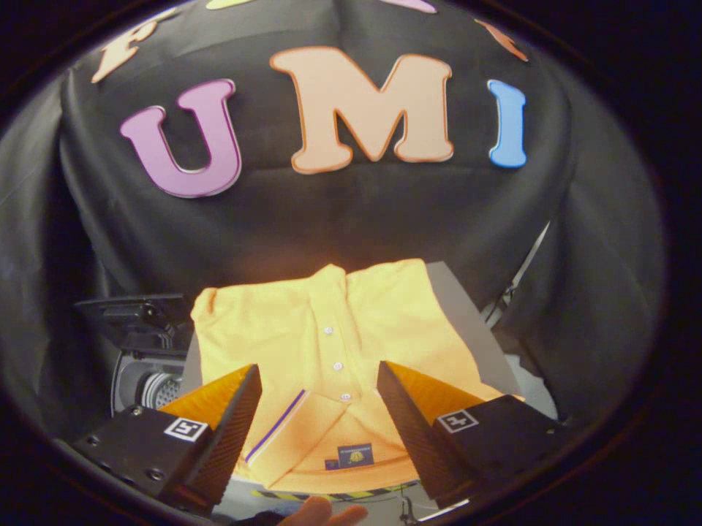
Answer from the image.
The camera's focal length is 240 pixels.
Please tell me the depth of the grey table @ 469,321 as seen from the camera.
~0.231 meters.
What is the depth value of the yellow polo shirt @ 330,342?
~0.210 meters.
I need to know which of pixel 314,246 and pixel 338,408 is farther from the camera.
Pixel 314,246.
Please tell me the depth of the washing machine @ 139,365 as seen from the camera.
~0.347 meters.
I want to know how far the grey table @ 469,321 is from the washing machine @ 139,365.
~0.668 meters.
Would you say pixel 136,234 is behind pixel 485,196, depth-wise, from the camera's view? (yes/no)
No.
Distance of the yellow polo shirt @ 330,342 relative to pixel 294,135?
~0.372 meters.
